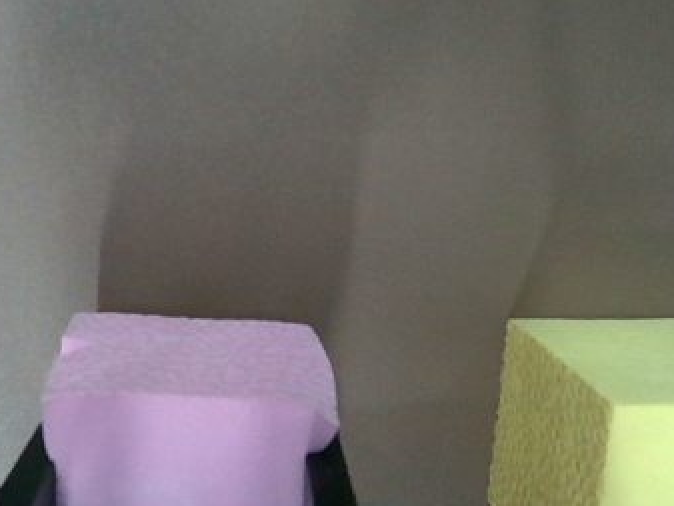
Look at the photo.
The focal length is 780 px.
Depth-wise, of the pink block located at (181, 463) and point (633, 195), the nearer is the pink block located at (181, 463).
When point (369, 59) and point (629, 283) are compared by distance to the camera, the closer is point (369, 59).
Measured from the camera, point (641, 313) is 0.244 m away.
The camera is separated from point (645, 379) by 0.198 m.
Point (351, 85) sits 0.207 m from the camera.
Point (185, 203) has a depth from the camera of 0.205 m.
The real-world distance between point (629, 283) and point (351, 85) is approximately 0.102 m.
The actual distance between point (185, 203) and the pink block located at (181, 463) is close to 0.083 m.
